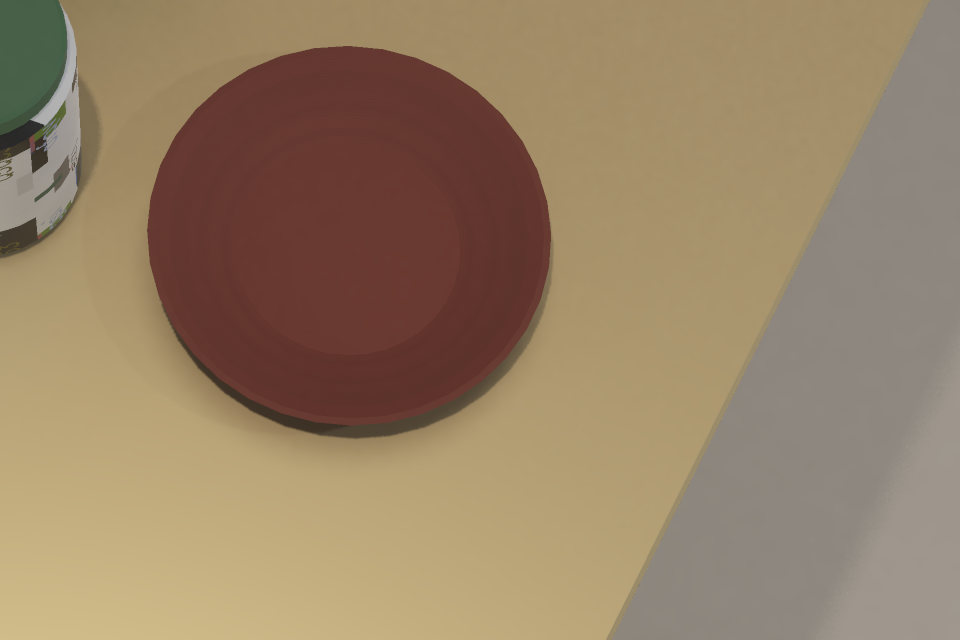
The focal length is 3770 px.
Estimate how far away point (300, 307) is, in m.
1.546
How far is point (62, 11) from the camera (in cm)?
143.6
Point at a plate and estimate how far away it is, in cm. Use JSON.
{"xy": [349, 235], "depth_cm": 155.8}
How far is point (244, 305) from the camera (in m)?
1.543
